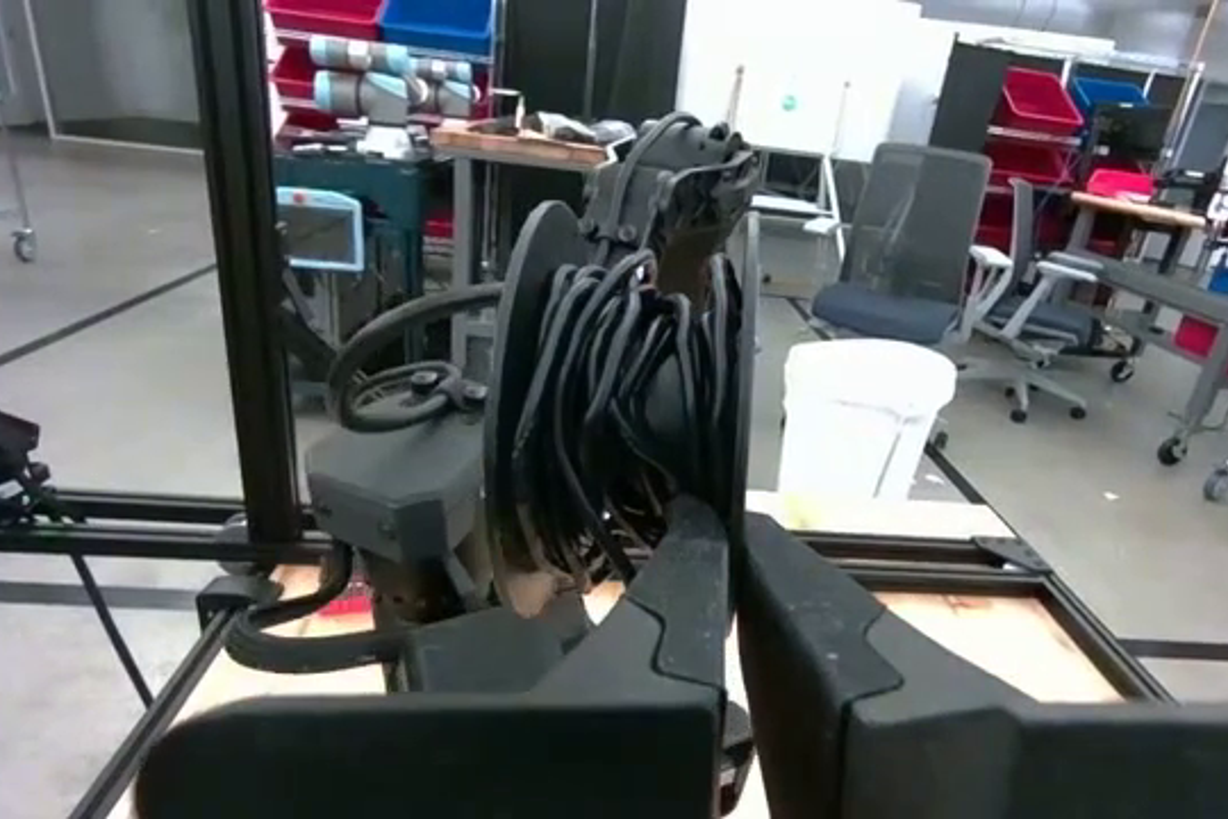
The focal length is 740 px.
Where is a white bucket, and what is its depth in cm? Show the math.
Location: (867, 385)
Edges: (784, 412), (934, 422)
Span in the image = √((934 − 784)² + (422 − 412)²) = 150 px
True span ≈ 37.9 cm
Depth = focal length × true span / span in the image = 740 × 37.9 / 150 = 187.0 cm
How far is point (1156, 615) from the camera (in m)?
2.073
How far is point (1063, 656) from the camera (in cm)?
65.0
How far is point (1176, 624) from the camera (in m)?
2.051
